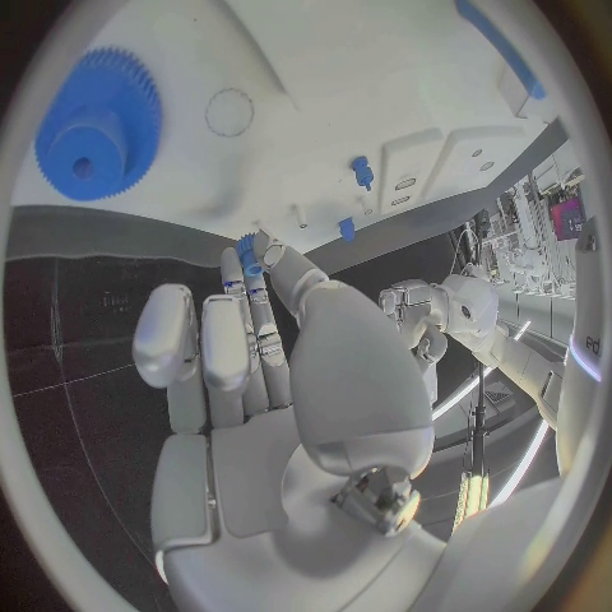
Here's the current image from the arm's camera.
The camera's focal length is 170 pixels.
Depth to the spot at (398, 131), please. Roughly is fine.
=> roughly 9 centimeters
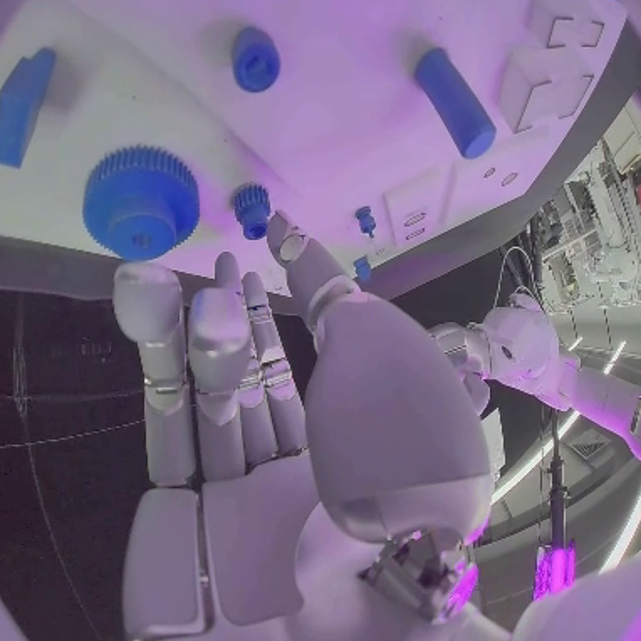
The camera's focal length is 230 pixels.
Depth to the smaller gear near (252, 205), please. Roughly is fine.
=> roughly 12 centimeters
